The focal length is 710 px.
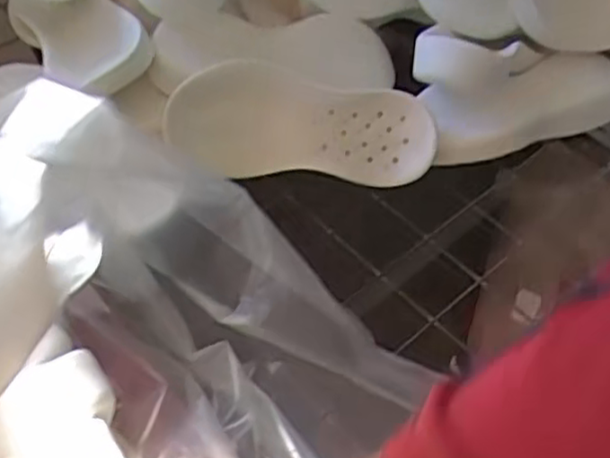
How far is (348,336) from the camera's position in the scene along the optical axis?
1.893 ft

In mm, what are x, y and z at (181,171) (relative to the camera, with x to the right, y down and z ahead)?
(-91, -42, 528)

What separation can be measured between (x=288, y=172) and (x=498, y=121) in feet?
0.716

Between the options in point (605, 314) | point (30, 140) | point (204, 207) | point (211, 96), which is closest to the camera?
point (605, 314)

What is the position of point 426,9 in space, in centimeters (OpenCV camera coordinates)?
(14.6, -26.4, 86.0)

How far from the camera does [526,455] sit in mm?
208

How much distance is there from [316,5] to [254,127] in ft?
0.701

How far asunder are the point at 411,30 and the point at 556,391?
2.428ft

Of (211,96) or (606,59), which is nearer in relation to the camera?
(211,96)

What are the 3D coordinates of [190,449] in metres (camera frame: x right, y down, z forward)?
(-0.081, 0.156, 0.502)

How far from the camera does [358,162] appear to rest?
72.1 cm

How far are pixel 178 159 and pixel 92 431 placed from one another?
0.199 m

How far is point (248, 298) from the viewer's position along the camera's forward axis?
548 millimetres

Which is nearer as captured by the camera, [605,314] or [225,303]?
[605,314]

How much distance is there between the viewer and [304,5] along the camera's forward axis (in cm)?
86.9

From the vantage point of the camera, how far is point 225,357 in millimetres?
560

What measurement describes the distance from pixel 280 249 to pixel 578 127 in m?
0.391

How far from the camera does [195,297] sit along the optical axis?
1.834 ft

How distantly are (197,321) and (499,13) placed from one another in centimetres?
48.4

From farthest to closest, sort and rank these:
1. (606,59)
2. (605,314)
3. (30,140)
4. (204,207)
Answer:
(606,59) > (204,207) > (30,140) > (605,314)

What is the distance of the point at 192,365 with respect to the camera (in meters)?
0.566

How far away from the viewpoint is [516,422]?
0.212 m

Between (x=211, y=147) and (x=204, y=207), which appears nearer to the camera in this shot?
(x=204, y=207)
